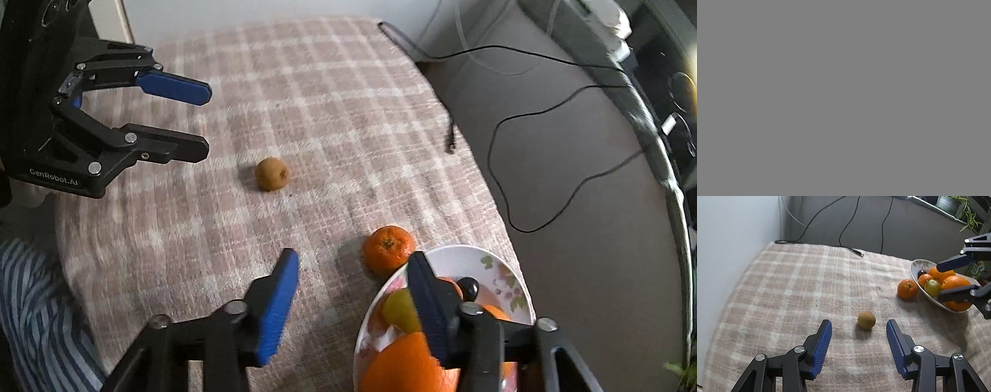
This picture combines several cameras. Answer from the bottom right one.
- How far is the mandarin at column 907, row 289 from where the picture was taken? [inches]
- Depth: 9.5 in.
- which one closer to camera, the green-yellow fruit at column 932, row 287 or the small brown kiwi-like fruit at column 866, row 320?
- The small brown kiwi-like fruit, by the look of it.
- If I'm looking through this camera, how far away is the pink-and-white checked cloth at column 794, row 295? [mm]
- Looks like 200 mm.
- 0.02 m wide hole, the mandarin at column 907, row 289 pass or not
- no
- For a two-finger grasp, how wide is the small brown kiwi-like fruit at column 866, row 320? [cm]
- About 2.6 cm.
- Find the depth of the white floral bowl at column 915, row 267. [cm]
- It's 30.8 cm away.
